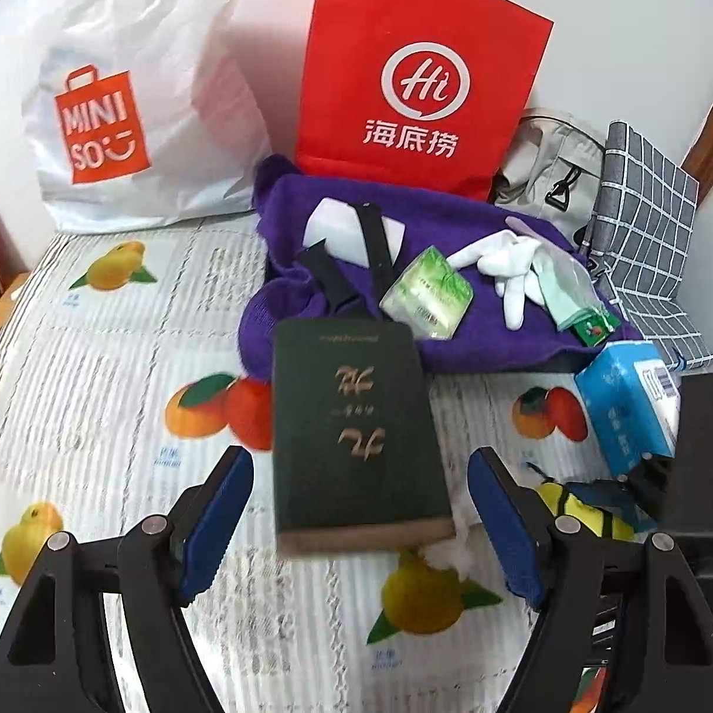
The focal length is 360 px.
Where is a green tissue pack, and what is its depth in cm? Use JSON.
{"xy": [425, 294], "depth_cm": 26.0}
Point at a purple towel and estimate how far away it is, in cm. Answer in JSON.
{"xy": [484, 343], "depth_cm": 24.3}
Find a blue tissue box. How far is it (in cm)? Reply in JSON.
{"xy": [625, 408], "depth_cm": 22.8}
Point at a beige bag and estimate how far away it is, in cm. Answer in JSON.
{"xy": [549, 167], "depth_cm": 35.7}
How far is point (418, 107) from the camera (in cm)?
28.3
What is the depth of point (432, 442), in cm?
16.4
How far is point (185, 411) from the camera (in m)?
0.209
